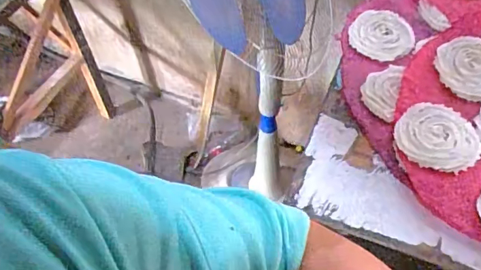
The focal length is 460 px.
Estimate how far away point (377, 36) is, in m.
0.528
